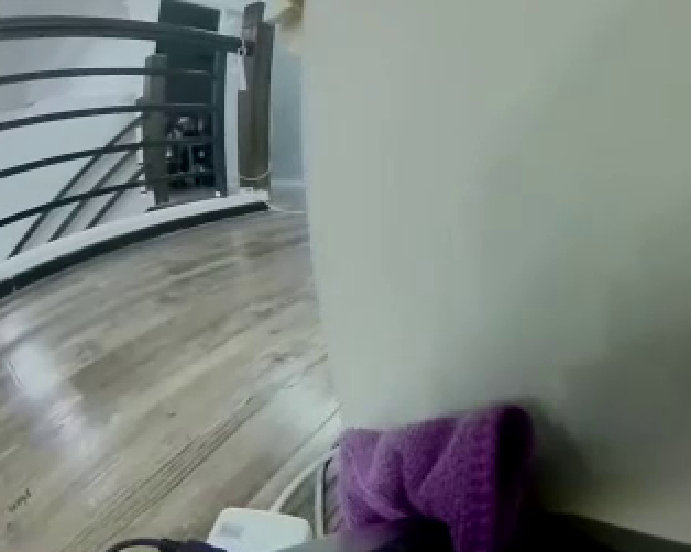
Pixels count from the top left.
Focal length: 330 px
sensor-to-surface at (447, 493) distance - 0.074m
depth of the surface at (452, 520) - 0.069m
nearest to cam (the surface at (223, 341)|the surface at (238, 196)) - the surface at (223, 341)
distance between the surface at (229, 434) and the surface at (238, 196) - 1.987m
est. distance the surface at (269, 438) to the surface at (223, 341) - 0.290m
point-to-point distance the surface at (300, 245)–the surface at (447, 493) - 1.288m
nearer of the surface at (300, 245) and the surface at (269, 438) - the surface at (269, 438)
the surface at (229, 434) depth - 0.415m
